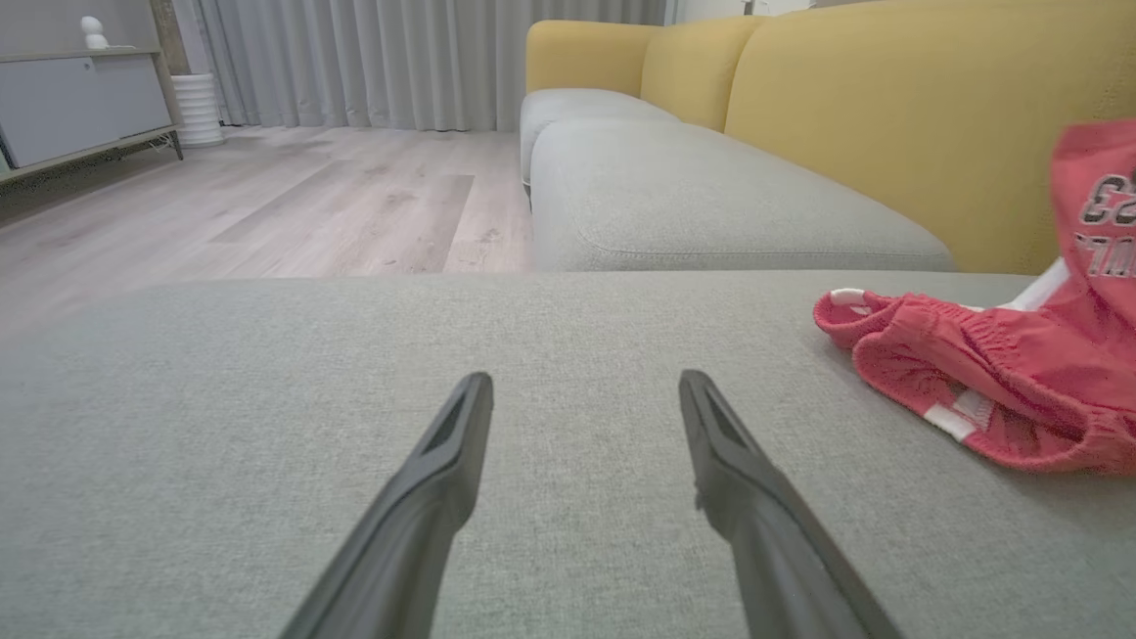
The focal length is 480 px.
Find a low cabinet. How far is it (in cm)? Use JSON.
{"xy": [65, 101], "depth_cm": 161.2}
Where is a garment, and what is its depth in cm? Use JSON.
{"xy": [1033, 385], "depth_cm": 20.3}
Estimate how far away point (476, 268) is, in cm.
132.2
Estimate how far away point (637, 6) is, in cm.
307.4
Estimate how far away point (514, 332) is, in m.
0.301
